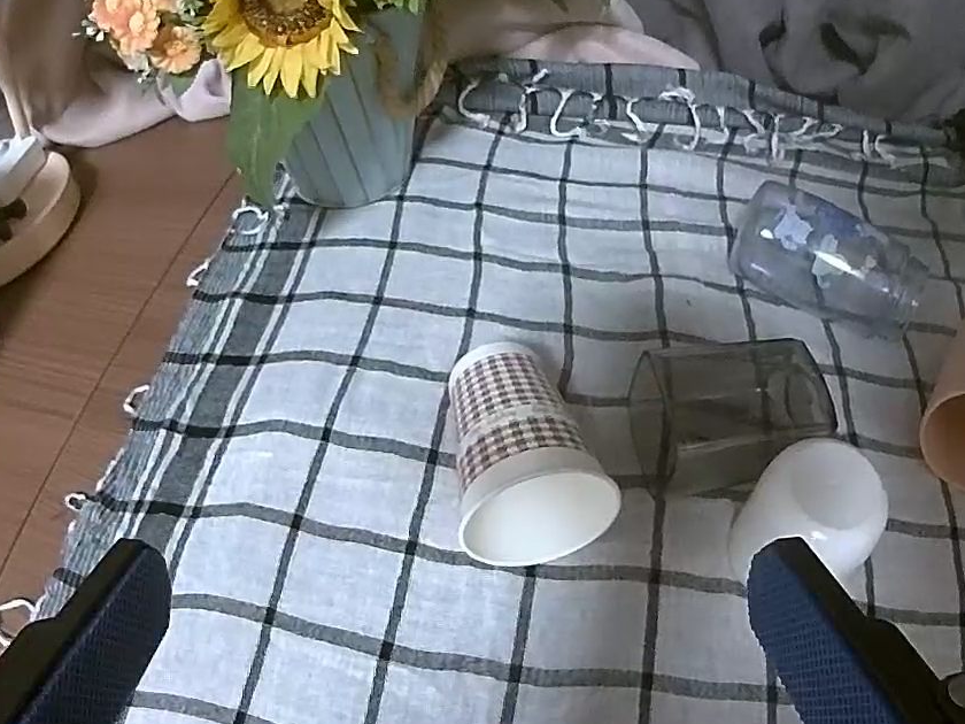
To centre the white cup near 820,494 in a zoomed-in view, which direction should the image itself be dragged, right or left?
Left
If a plate must go to the left of both the patterned paper cup near 539,499 and the white cup near 820,494 in the image, which one must it go beside, the patterned paper cup near 539,499 or the white cup near 820,494?
The patterned paper cup
